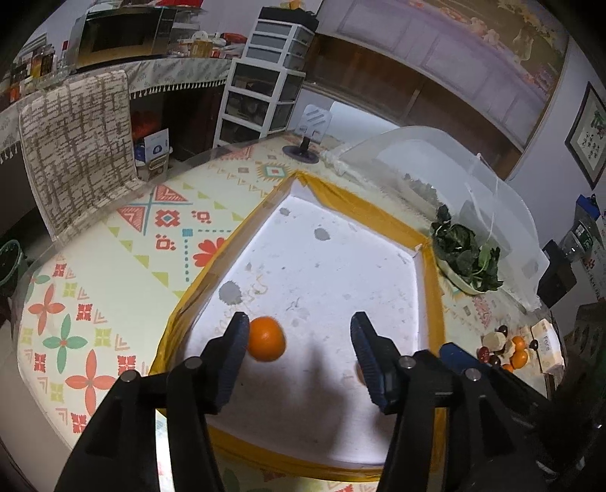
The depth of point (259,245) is 9.8 inches.
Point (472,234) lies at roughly 13.3 inches from the camera.
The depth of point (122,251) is 7.3 inches.
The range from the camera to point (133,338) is 5.6 inches.
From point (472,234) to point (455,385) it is 15.3 inches.
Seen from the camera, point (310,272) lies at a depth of 9.9 inches.
